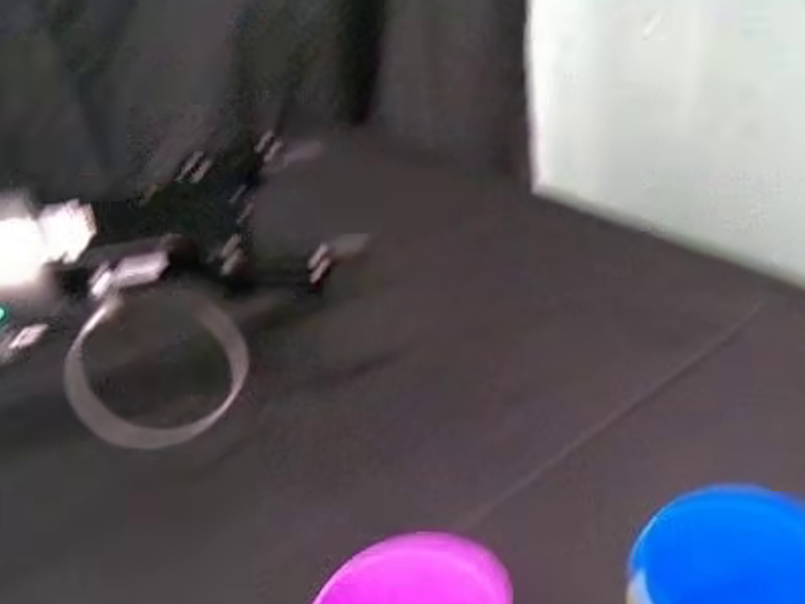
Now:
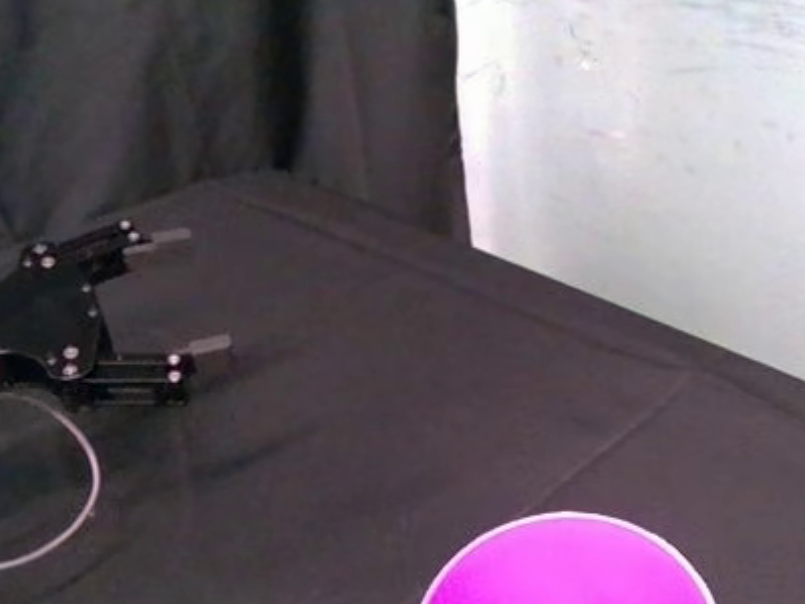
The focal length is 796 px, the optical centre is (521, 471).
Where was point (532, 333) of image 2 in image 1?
[614, 266]
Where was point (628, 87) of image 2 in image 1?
[693, 49]
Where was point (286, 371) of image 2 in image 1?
[388, 295]
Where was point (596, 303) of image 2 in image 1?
[673, 241]
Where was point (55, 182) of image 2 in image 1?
[151, 130]
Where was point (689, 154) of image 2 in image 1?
[750, 113]
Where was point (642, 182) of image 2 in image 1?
[702, 142]
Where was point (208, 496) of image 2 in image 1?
[330, 396]
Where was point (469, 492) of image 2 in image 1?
[571, 394]
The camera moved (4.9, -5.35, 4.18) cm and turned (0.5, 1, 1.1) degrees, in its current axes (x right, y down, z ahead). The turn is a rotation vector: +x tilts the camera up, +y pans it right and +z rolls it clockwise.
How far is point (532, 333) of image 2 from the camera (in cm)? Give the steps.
In image 1: (614, 266)
Lens distortion: small
Without the rotation = (614, 266) rotated by (-0.5, -1, -1.1) degrees = (596, 272)
Parallax in x = 596 − 532 = 64 px
Pixels from centre = 596 − 521 = 75 px
Depth = (focal length × move right − pixels from centre × move ahead) / parallax = (796 × 4.9 − 75 × 4.18) / 64 = (3900.4 − 313.5) / 64 = 3586.9 / 64 = 56.0 cm
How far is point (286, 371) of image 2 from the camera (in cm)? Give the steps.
In image 1: (388, 295)
Lens distortion: small
Without the rotation = (388, 295) rotated by (-0.5, -1, -1.1) degrees = (371, 304)
Parallax in x = 371 − 286 = 85 px
Pixels from centre = 371 − 521 = -150 px
Depth = (focal length × move right − pixels from centre × move ahead) / parallax = (796 × 4.9 − (-150) × 4.18) / 85 = (3900.4 − (-627)) / 85 = 4527.4 / 85 = 53.3 cm
